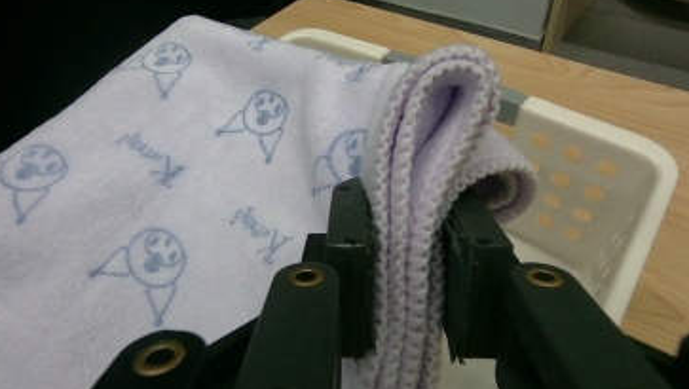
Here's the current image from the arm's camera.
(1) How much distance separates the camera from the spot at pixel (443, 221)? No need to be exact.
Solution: 3 in.
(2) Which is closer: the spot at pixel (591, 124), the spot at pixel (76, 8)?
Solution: The spot at pixel (591, 124).
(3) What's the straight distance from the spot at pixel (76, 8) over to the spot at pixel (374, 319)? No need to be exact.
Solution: 39 in.
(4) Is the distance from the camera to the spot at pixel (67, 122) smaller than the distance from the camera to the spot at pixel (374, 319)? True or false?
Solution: False.
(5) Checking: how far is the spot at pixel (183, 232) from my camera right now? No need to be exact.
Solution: 5 in.
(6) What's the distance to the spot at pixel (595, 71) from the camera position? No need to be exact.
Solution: 13 in.
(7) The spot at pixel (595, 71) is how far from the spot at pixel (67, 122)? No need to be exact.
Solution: 14 in.
